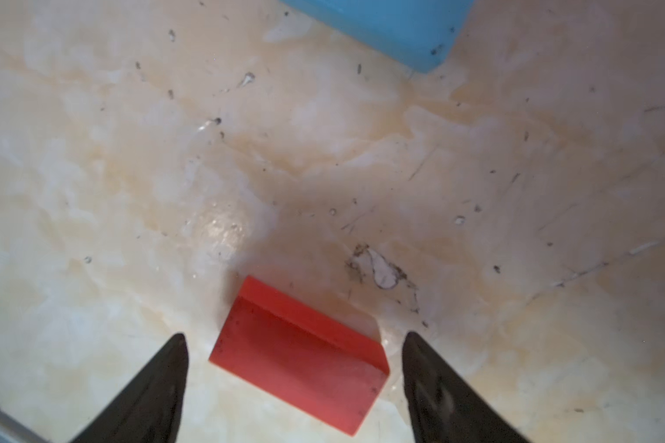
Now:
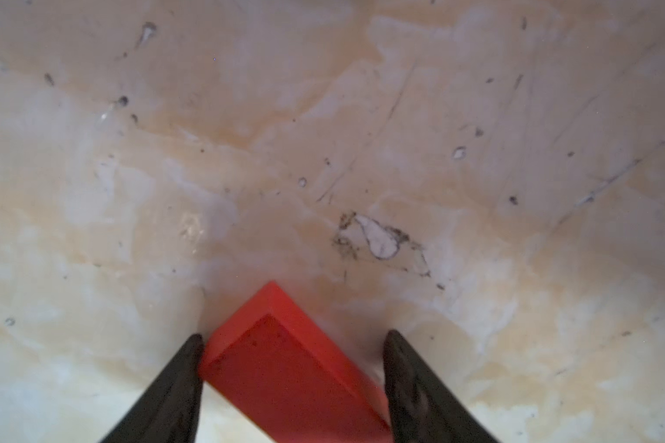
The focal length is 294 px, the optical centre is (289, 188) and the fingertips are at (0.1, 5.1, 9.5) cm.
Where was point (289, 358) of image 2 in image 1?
[292, 340]
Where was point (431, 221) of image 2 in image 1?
[427, 268]
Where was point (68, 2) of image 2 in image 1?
[199, 47]
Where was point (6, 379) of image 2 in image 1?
[70, 304]
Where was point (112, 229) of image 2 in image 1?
[183, 210]
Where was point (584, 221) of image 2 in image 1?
[554, 302]
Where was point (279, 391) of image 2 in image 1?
[279, 369]
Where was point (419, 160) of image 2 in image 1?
[426, 218]
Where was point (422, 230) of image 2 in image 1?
[418, 273]
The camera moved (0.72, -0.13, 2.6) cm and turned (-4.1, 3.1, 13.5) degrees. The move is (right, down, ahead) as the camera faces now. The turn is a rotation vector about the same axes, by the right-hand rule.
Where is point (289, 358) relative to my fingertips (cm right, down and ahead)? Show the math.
Same point in image 1: (292, 340)
Lens distortion: small
Corrected for the turn = (292, 340) rotated by (4.1, -3.1, -13.5) degrees = (308, 311)
Disparity in y = 311 - 358 = -47 px
Pixels from centre = 311 - 188 = 123 px
Depth = (focal length · move down - pixels from centre · move ahead) / disparity = (294 · (-0.13) - 123 · 2.6) / (-47) = (-38.22 - 319.8) / (-47) = -358.02 / (-47) = 7.6 cm
Right of the camera ≈ 0.0 cm
Down from the camera ≈ 4.1 cm
Offset = (right, down, depth) - fingertips = (0.0, 4.1, 7.6) - (0.1, 5.1, 9.5) = (-0.1, -1.0, -1.9) cm
Is that point where the fingertips would close? maybe
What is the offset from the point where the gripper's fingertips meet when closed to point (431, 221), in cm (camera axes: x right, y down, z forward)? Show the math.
Same point in image 1: (427, 268)
Lens distortion: small
Corrected for the turn = (427, 268) rotated by (4.1, -3.1, -13.5) degrees = (418, 213)
Disparity in x = 418 - 431 = -13 px
Pixels from centre = 418 - 289 = 129 px
Depth = (focal length · move right - pixels from centre · move ahead) / disparity = (294 · 0.72 - 129 · 2.6) / (-13) = (211.68 - 335.4) / (-13) = -123.72 / (-13) = 9.5 cm
Right of the camera = (x - centre x) · depth / focal length = (431 - 289) · 9.5 / 294 = 4.6 cm
Down from the camera = (y - centre y) · depth / focal length = (221 - 188) · 9.5 / 294 = 1.1 cm
Offset = (right, down, depth) - fingertips = (4.6, 1.1, 9.5) - (0.1, 5.1, 9.5) = (4.5, -4.0, 0.0) cm
Is that point where the fingertips would close? no
